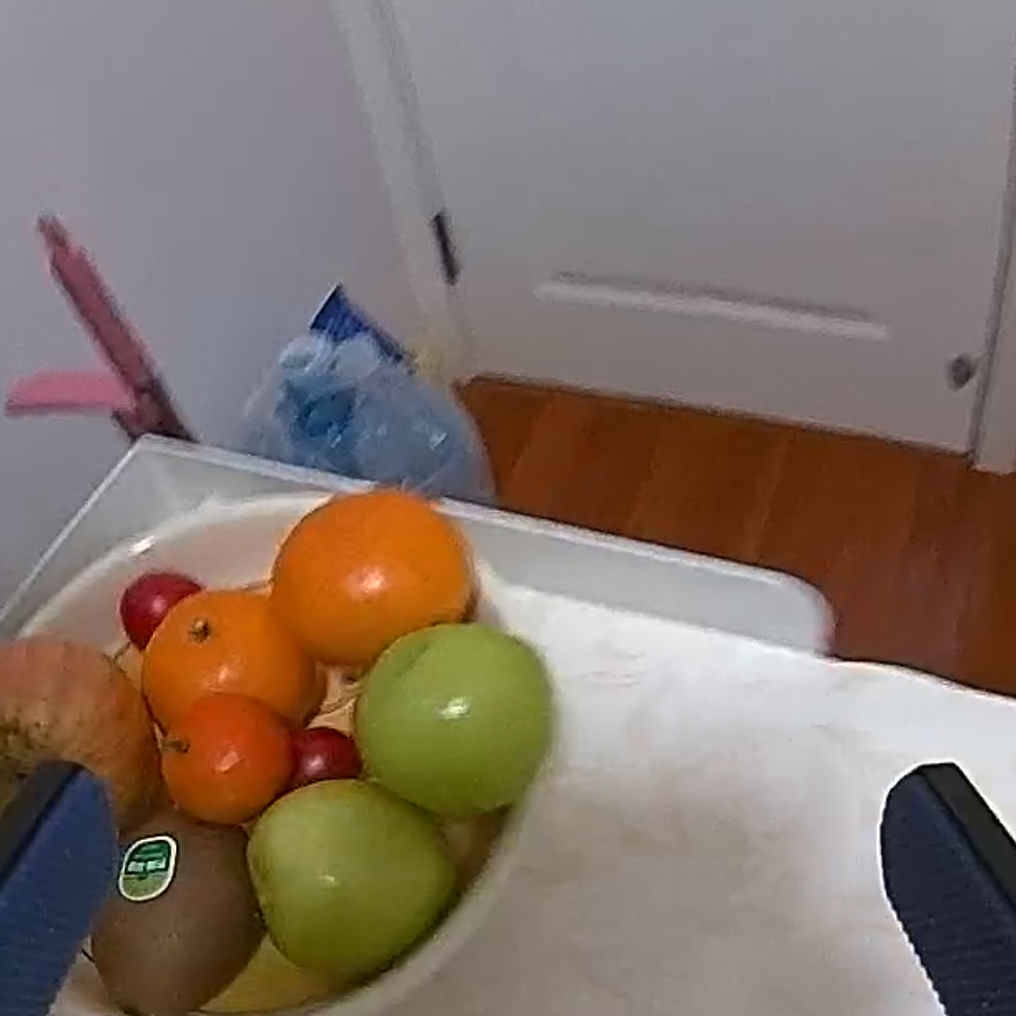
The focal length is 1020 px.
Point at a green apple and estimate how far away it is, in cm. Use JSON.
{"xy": [454, 704], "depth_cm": 25.0}
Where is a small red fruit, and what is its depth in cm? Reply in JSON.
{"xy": [150, 592], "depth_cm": 34.1}
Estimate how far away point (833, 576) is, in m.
1.213
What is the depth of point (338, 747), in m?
0.289
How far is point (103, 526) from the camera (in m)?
0.378
